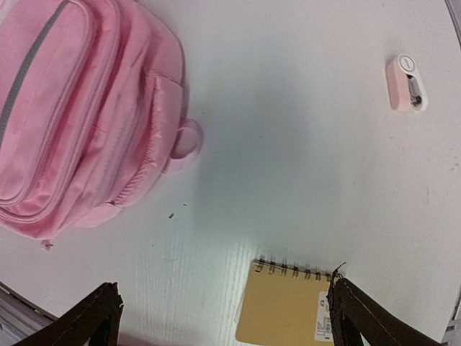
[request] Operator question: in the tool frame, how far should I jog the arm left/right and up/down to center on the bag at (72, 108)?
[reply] Go 13 cm left and 6 cm up.
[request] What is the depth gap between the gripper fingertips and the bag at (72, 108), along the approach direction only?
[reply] Approximately 13 cm.
